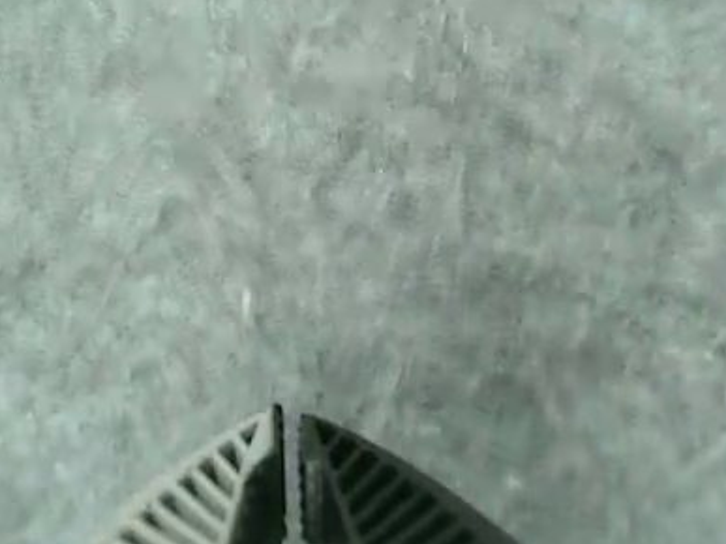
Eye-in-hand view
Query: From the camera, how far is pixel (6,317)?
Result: 0.157m.
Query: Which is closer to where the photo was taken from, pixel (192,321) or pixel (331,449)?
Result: Pixel (331,449).
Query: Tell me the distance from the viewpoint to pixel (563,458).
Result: 0.161m.
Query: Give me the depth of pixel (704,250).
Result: 0.181m.
